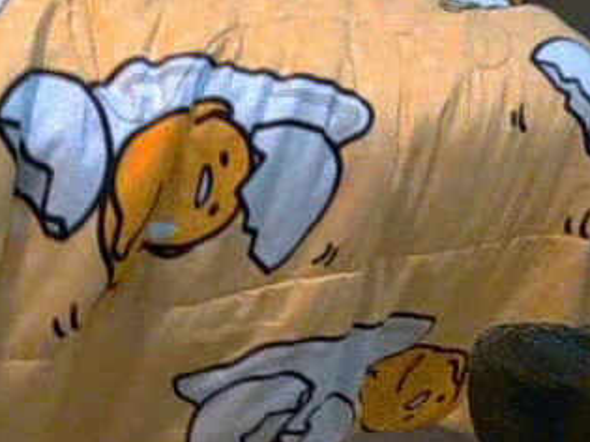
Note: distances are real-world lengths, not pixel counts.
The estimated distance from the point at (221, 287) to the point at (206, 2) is 22.8 cm.
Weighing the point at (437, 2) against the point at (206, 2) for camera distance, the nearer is the point at (206, 2).
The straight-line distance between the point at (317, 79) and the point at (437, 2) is 20.6 cm.
